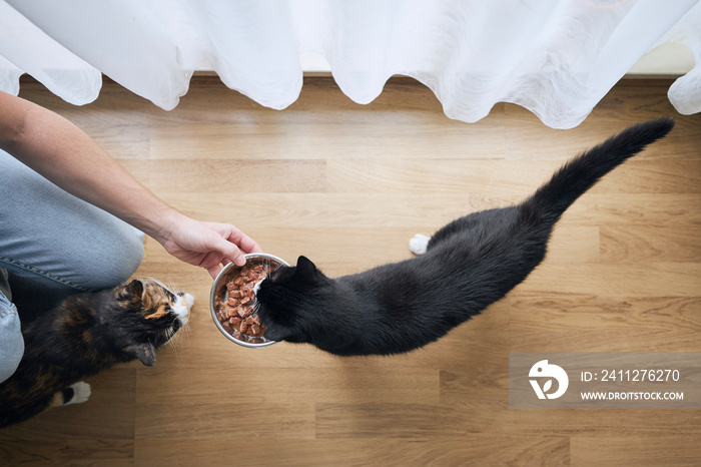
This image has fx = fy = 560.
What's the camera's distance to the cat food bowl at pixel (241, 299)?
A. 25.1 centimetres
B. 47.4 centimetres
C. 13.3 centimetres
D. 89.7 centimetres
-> D.
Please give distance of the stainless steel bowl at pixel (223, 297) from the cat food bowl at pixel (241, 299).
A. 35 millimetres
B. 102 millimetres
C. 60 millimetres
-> A.
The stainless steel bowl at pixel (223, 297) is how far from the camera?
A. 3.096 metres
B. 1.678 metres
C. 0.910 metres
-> C.
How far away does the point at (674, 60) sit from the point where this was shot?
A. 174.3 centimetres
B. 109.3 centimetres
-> B.
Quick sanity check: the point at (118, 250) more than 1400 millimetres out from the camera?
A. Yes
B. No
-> B.
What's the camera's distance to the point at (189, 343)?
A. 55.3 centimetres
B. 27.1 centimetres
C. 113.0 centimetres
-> C.
